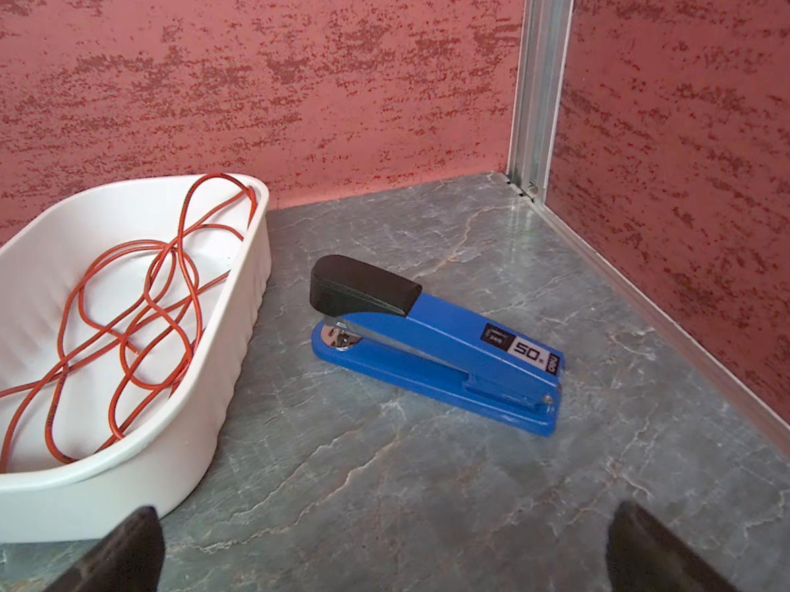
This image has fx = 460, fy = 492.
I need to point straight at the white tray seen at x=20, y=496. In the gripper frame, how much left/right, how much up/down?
12.8 cm to the left, then 5.4 cm down
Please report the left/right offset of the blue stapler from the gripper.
3.4 cm to the right
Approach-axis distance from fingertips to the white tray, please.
5.3 cm
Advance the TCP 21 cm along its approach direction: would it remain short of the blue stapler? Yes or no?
No
